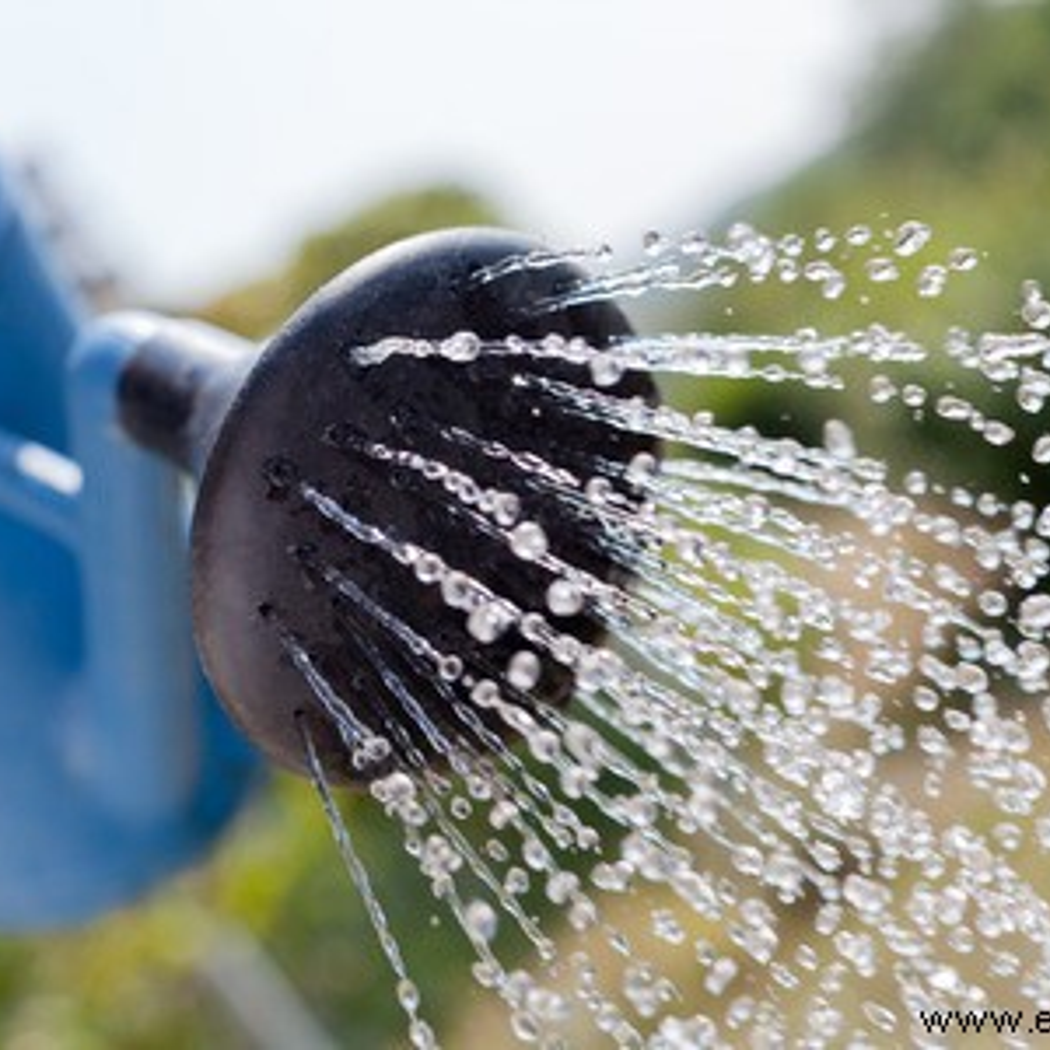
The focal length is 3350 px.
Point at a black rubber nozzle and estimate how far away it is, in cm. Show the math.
Location: (355, 505)
Edges: (278, 757), (495, 232)
Size in pixels = √((495 - 278)² + (757 - 232)²) = 568 px
True size ≈ 8.8 cm
Depth = focal length × true size / size in pixels = 3350 × 8.8 / 568 = 51.9 cm
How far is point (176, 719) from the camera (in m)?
0.620
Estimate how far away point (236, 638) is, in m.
0.517
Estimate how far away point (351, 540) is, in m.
0.519
